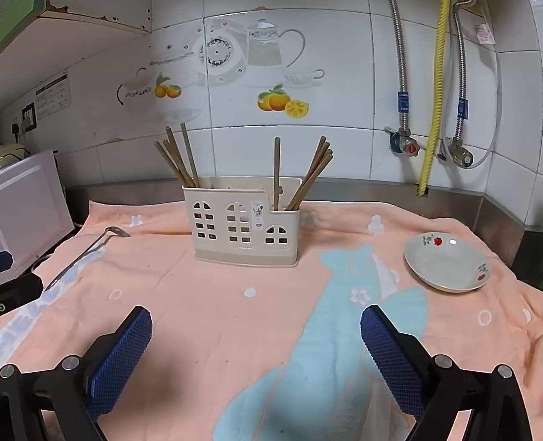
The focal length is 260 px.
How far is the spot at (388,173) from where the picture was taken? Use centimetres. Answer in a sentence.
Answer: In this image, the depth of the spot at (388,173) is roughly 51.0 centimetres.
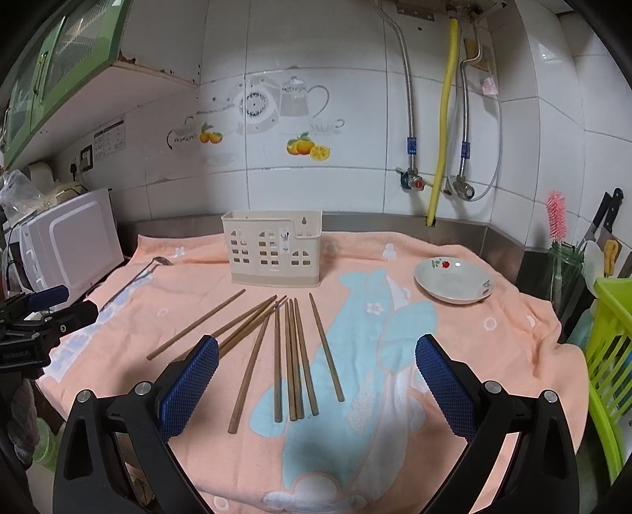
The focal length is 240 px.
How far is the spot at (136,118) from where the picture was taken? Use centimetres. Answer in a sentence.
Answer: In this image, the depth of the spot at (136,118) is roughly 45.4 centimetres.
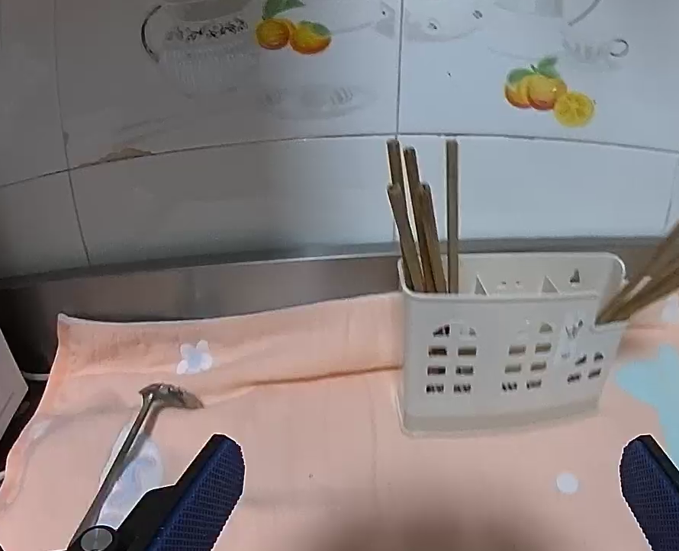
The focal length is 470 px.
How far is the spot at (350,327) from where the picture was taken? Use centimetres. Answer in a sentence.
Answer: In this image, the depth of the spot at (350,327) is roughly 44.9 centimetres.
